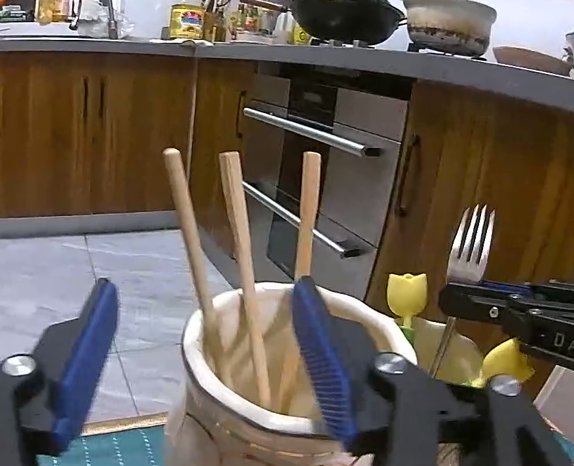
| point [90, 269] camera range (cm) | 127 |
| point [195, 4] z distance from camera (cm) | 165 |
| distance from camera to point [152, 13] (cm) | 170 |
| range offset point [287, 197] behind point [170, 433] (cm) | 88 |
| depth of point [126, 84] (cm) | 133 |
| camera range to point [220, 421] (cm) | 11 |
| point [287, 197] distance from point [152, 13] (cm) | 136 |
